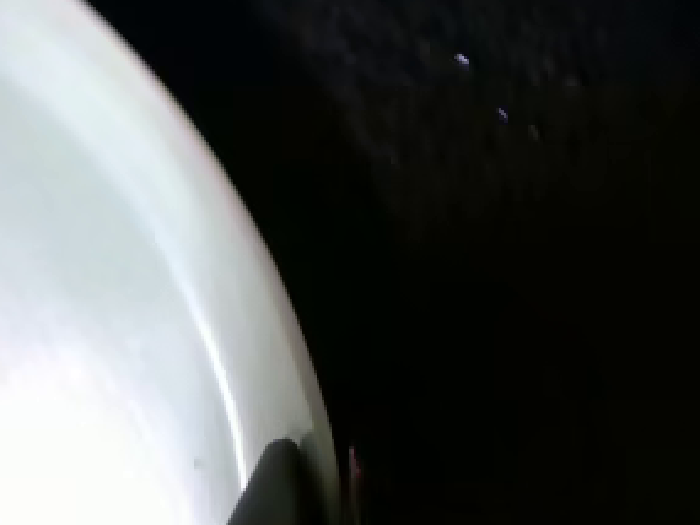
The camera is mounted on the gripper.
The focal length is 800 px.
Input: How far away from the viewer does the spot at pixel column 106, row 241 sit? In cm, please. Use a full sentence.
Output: Measured from the camera, the spot at pixel column 106, row 241 is 10 centimetres away.
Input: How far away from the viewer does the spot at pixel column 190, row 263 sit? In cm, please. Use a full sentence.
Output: Measured from the camera, the spot at pixel column 190, row 263 is 10 centimetres away.
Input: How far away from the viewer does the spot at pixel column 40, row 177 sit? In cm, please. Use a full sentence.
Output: Measured from the camera, the spot at pixel column 40, row 177 is 10 centimetres away.
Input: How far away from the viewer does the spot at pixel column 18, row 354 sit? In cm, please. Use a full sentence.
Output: Measured from the camera, the spot at pixel column 18, row 354 is 11 centimetres away.
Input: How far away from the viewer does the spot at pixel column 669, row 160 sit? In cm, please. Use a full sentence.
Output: Measured from the camera, the spot at pixel column 669, row 160 is 10 centimetres away.
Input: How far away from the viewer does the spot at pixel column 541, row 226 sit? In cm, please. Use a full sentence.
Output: Measured from the camera, the spot at pixel column 541, row 226 is 10 centimetres away.
